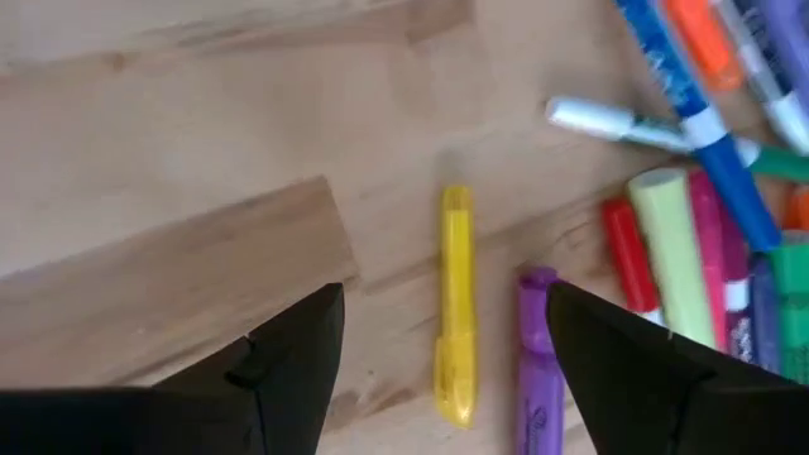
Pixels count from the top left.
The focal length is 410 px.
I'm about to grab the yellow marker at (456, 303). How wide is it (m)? 0.013 m
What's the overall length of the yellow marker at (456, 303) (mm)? 89 mm
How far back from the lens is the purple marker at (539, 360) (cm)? 15.1 cm
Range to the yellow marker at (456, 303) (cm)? 14.5 cm
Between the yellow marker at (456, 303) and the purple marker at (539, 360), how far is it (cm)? 3.8 cm
